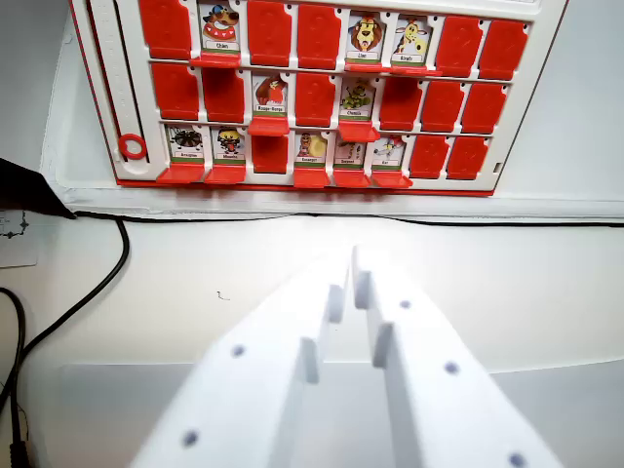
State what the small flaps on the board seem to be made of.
They seem to be made of plastic.

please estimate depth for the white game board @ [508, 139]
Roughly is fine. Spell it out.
twenty-seven centimetres

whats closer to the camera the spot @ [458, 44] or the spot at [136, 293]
the spot @ [458, 44]

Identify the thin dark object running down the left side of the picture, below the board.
It is a black cable.

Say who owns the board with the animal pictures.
Can't tell from the photo.

